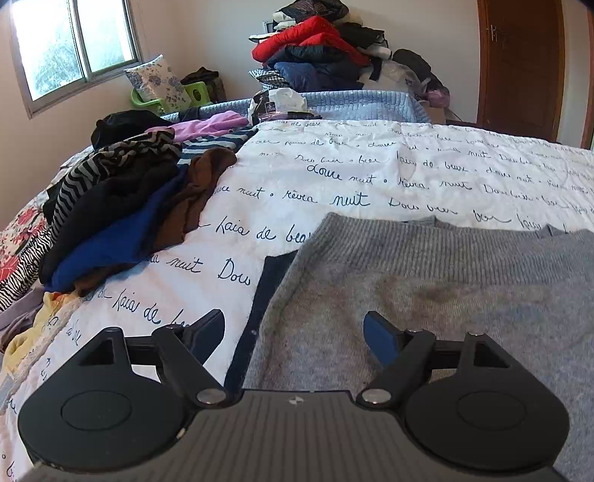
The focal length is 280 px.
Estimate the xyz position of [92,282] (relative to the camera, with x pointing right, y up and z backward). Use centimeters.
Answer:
(-25.2, -5.0, -27.9)

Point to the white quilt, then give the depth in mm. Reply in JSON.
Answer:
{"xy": [373, 173], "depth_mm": 366}

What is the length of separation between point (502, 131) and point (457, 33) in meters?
0.930

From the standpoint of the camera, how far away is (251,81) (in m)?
2.253

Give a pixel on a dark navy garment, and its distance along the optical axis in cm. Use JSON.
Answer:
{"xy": [260, 297], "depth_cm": 21.7}

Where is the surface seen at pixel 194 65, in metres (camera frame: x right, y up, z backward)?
(-0.986, 1.710, -2.215)

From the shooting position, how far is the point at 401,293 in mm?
199

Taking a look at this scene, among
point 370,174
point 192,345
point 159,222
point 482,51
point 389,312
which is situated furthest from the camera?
point 482,51

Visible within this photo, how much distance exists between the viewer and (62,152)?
4.187ft

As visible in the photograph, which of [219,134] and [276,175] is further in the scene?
[219,134]

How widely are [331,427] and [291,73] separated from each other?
1681 mm

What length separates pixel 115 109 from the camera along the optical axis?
159.2 centimetres

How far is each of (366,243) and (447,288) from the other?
84 millimetres

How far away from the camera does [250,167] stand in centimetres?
40.9

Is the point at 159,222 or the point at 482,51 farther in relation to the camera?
the point at 482,51

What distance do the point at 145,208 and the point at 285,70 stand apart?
4.815 ft

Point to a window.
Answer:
(72, 45)

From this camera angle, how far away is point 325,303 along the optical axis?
0.202m

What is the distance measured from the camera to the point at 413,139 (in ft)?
1.512

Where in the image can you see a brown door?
[521, 64]

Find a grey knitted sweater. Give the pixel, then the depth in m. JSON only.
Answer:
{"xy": [430, 290], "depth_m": 0.199}

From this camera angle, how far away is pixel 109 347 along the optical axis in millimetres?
76
